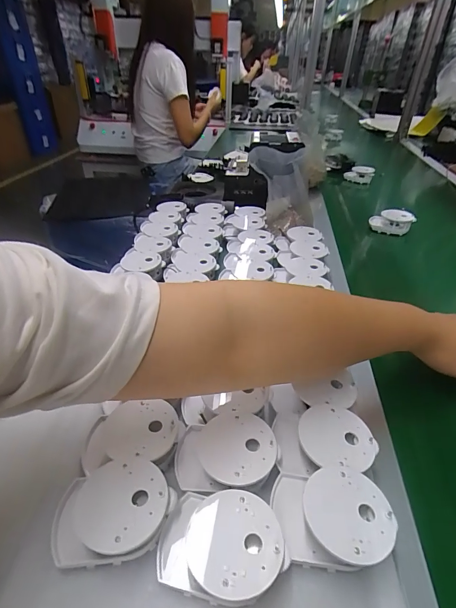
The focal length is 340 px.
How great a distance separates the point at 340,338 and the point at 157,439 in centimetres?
17.3

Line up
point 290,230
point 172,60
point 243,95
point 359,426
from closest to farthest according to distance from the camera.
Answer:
point 359,426
point 290,230
point 172,60
point 243,95

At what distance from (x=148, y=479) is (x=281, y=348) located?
140 mm

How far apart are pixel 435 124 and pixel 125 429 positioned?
6.061 feet

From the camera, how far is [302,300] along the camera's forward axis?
0.264m

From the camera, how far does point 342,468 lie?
0.259 metres

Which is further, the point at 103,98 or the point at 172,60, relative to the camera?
the point at 103,98

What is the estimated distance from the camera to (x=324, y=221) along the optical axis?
94.6 cm

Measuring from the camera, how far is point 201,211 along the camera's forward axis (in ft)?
2.396

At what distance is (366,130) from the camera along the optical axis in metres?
1.862

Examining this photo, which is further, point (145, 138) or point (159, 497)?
point (145, 138)

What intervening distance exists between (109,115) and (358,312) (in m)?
2.215

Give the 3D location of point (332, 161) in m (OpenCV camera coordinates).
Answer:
(0.330, -0.446, 1.101)

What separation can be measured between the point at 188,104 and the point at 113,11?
3.836 ft

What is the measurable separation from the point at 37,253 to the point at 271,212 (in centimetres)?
58.7

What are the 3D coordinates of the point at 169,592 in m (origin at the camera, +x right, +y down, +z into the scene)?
(-0.039, 0.195, 0.215)

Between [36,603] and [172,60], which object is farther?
[172,60]

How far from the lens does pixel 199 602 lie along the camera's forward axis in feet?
0.690

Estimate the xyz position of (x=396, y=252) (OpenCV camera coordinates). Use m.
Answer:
(0.633, -0.188, 1.288)

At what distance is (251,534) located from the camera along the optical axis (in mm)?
218

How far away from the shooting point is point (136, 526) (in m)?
0.220

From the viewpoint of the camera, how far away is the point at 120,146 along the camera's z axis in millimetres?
1999

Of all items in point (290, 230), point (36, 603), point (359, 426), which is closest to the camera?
point (36, 603)
